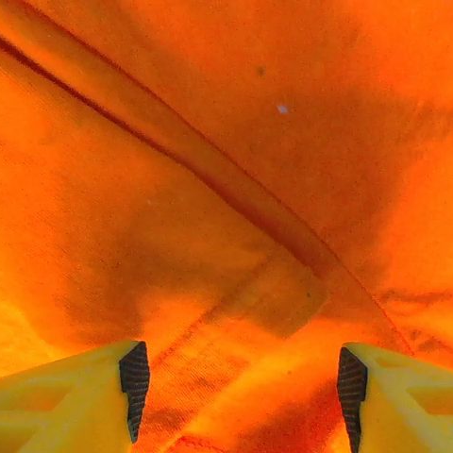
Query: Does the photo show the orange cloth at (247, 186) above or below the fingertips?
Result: above
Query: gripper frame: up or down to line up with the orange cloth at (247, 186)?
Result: up
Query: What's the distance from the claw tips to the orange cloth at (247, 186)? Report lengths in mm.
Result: 45 millimetres
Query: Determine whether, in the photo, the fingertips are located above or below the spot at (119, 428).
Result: above
